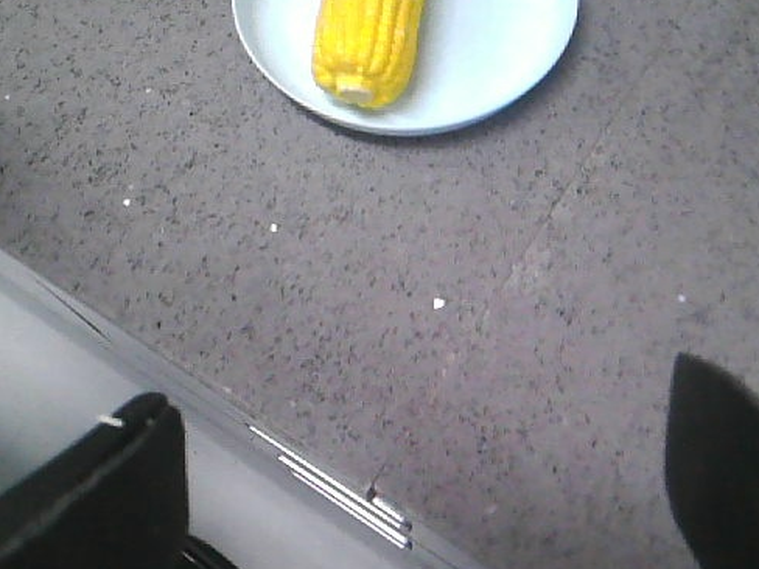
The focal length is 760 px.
Where does the plate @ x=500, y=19 sit, left or right, with respect to the gripper?
Answer: The answer is right.
How far to go forward till I'm level with the plate?
Answer: 13.5 inches in the pointing direction.
